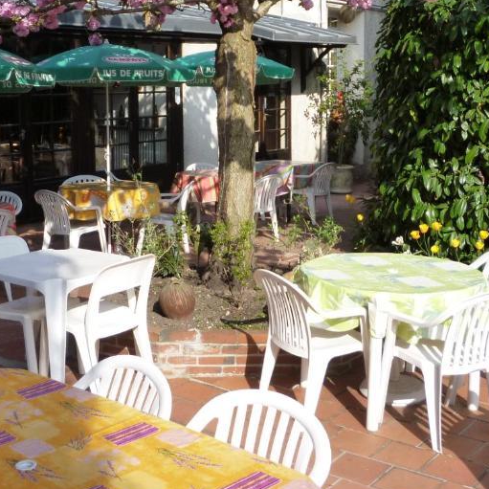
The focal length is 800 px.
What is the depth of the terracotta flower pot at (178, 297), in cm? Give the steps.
Opposite edges: (175, 280), (175, 320)
True span: about 26.0 cm
Span in pixels = 320 - 280 = 40 px
Distance = focal length * true span / span in pixels = 800 * 26.0 / 40 = 520.0 cm
